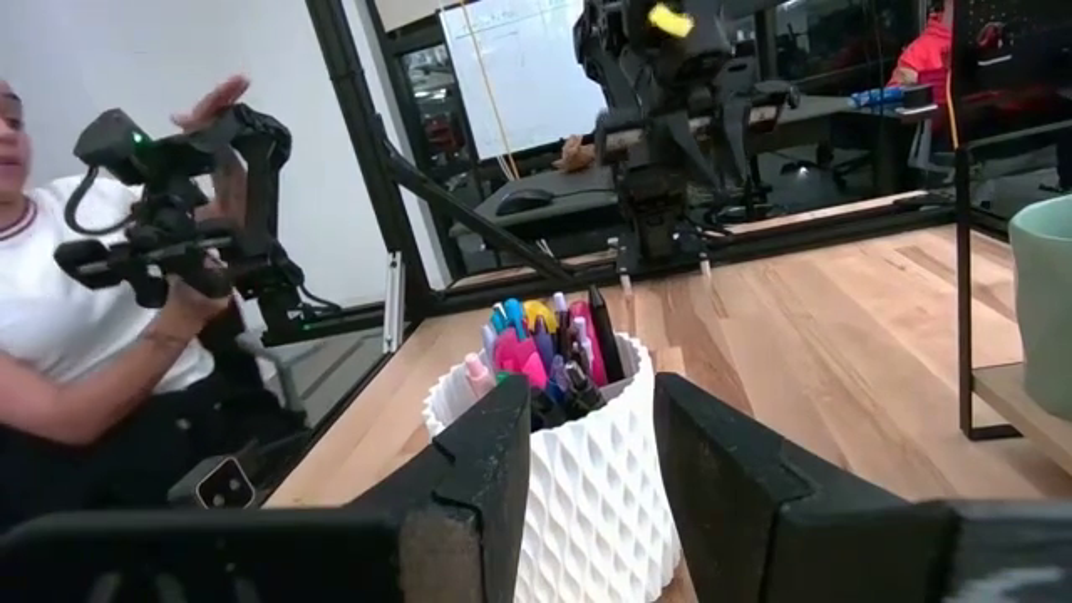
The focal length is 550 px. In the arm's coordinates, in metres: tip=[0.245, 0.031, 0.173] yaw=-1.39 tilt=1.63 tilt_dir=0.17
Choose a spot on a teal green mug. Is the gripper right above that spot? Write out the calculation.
Teal green mug: at (1041, 278)
Going straight down, the gripper lands: below the picture
Gap right in the picture ≈ 0.214 m
Gap up in the picture ≈ 0.148 m
Picture right, in the arm's axes = (cos(yaw), sin(yaw)) = (cos(-1.39), sin(-1.39)) = (0.180, -0.984)
Picture up, in the arm's axes = (-sin(yaw), cos(yaw)) = (0.984, 0.180)
Move = gap right · picture right + gap up · picture up = 0.214 · (0.180, -0.984) + 0.148 · (0.984, 0.180) = (0.184, -0.184) m
Target = tip + move = (0.245, 0.031) + (0.184, -0.184) = (0.429, -0.153) m
Distance to move = √(0.184² + (-0.184)²) = 0.260 m
Lined up (within 0.02 m)? 0.260 ≥ 0.02, so no
